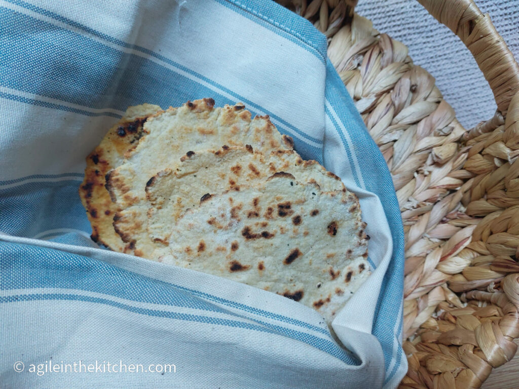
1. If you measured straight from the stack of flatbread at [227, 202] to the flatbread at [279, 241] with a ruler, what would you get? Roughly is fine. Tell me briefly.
The distance from the stack of flatbread at [227, 202] to the flatbread at [279, 241] is 5 centimetres.
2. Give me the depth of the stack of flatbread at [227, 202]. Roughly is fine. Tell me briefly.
The stack of flatbread at [227, 202] sits 40 centimetres from the camera.
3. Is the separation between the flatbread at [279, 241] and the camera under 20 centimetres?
No.
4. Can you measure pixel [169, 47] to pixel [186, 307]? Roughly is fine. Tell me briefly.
Pixel [169, 47] and pixel [186, 307] are 19 centimetres apart.
